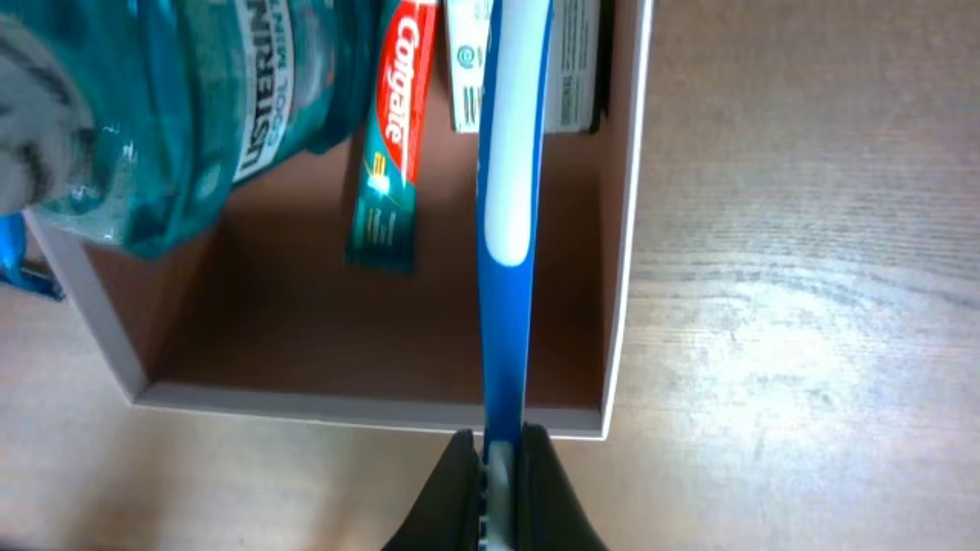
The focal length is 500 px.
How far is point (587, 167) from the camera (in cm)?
21.7
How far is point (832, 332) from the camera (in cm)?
24.3
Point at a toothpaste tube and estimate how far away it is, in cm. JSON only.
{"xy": [383, 231], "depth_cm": 23.0}
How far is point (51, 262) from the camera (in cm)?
17.0
